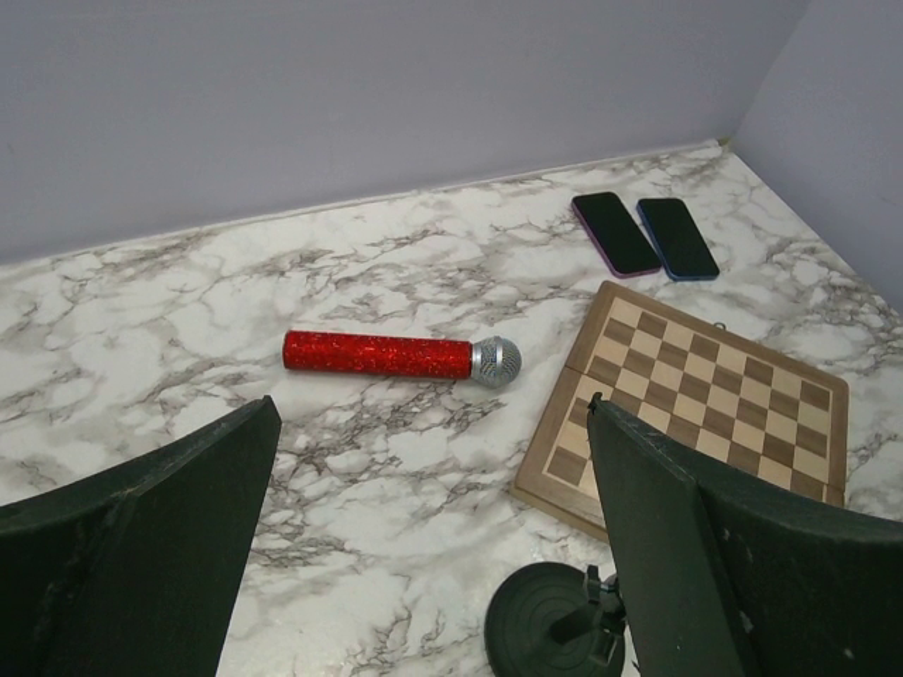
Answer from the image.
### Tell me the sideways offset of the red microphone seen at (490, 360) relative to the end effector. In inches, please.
right by 1.6 inches

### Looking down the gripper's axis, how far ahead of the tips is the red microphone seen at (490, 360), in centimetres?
25.2 centimetres

